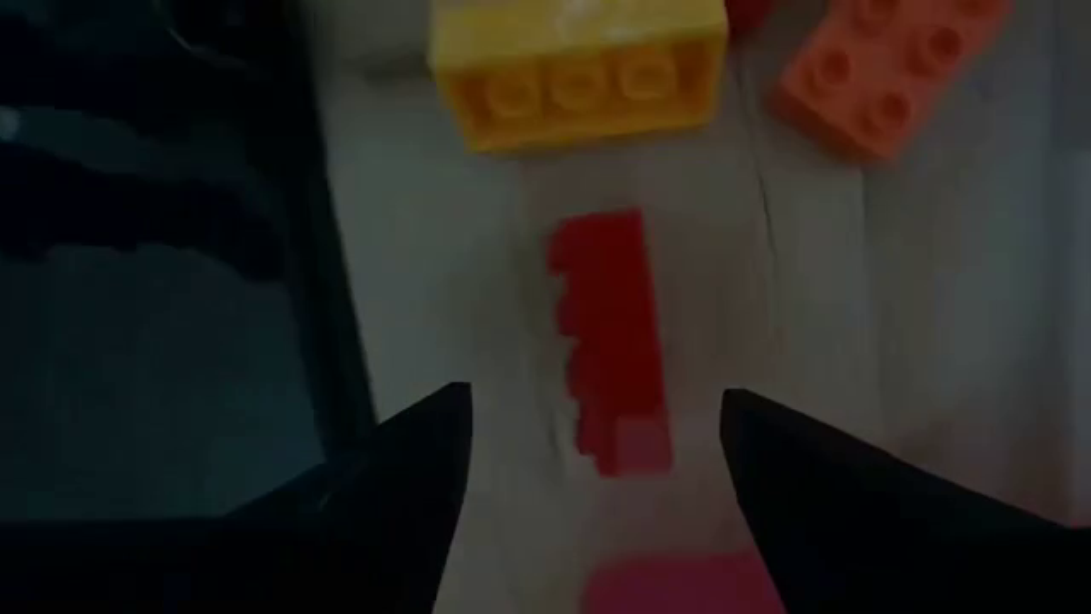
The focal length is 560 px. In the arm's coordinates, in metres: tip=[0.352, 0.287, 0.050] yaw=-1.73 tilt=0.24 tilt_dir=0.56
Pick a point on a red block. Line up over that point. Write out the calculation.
Red block: pixel (597, 249)
Going straight down, the gripper lands at: (611, 371)
Gap right in the image ≈ -0.004 m
Gap up in the image ≈ 0.029 m
Image right, in the arm's axes = (cos(yaw), sin(yaw)) = (cos(-1.73), sin(-1.73)) = (-0.159, -0.987)
Image up, in the arm's axes = (-sin(yaw), cos(yaw)) = (0.987, -0.159)
Move = gap right × image right + gap up × image up = -0.004 × (-0.159, -0.987) + 0.029 × (0.987, -0.159) = (0.029, -0.001) m
New position = tip + move = (0.352, 0.287) + (0.029, -0.001) = (0.381, 0.286) m
Distance to move = √(0.029² + (-0.001)²) = 0.029 m
Lined up before the move (within 0.02 m)? 0.029 ≥ 0.02, so no
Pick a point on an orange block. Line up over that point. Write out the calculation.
Orange block: pixel (888, 50)
Going straight down, the gripper lands at: (611, 371)
Gap right in the image ≈ 0.060 m
Gap up in the image ≈ 0.073 m
Image right, in the arm's axes = (cos(yaw), sin(yaw)) = (cos(-1.73), sin(-1.73)) = (-0.159, -0.987)
Image up, in the arm's axes = (-sin(yaw), cos(yaw)) = (0.987, -0.159)
Move = gap right × image right + gap up × image up = 0.060 × (-0.159, -0.987) + 0.073 × (0.987, -0.159) = (0.063, -0.071) m
New position = tip + move = (0.352, 0.287) + (0.063, -0.071) = (0.415, 0.216) m
Distance to move = √(0.063² + (-0.071)²) = 0.095 m
Lined up before the move (within 0.02 m)? 0.095 ≥ 0.02, so no
